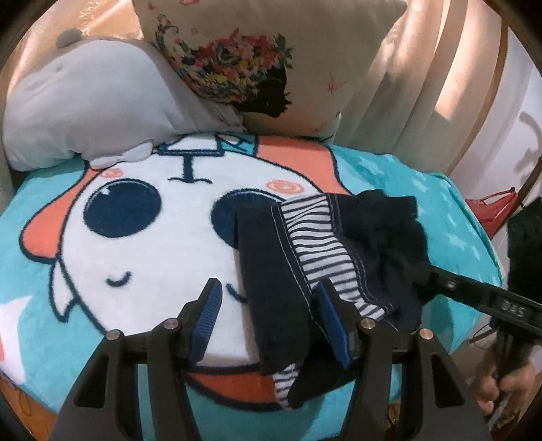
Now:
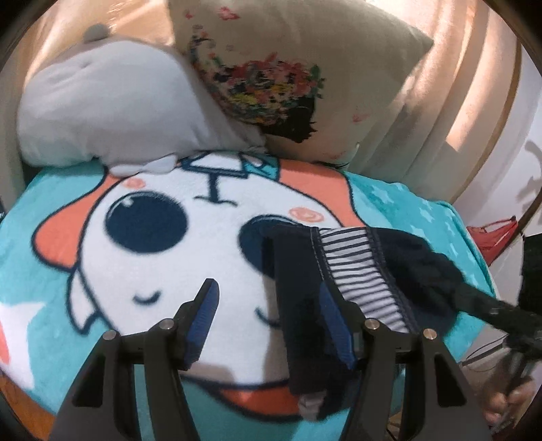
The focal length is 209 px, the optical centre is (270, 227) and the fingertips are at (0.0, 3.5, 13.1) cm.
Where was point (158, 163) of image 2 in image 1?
[134, 152]
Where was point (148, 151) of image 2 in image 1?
[125, 141]
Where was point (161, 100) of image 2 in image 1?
[133, 91]
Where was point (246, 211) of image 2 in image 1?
[220, 187]
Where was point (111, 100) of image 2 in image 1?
[85, 97]
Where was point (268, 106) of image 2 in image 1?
[238, 82]
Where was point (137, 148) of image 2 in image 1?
[113, 139]
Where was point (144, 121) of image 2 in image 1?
[118, 113]
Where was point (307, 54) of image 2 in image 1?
[269, 25]
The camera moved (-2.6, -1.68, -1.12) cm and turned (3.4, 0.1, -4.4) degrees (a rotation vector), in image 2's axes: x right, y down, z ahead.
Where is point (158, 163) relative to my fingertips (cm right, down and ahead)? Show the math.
In image 1: (134, 152)
Lens distortion: too large to triangulate
Estimated depth ≈ 25.0 cm
Right of the camera ≈ -15.5 cm
Down from the camera ≈ -8.8 cm
From the fingertips = (right, down, depth) - fingertips = (-15.5, -8.8, 25.0) - (0.0, 3.5, 13.1) = (-15.5, -12.3, 11.9) cm
Would closing now pinch that exact spot? no
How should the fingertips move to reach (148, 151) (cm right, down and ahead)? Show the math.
In image 1: (125, 141)
Lens distortion: too large to triangulate
Estimated depth ≈ 23.4 cm
Right of the camera ≈ -16.3 cm
Down from the camera ≈ -10.2 cm
From the fingertips = (right, down, depth) - fingertips = (-16.3, -10.2, 23.4) - (0.0, 3.5, 13.1) = (-16.3, -13.7, 10.3) cm
Would closing now pinch that exact spot? no
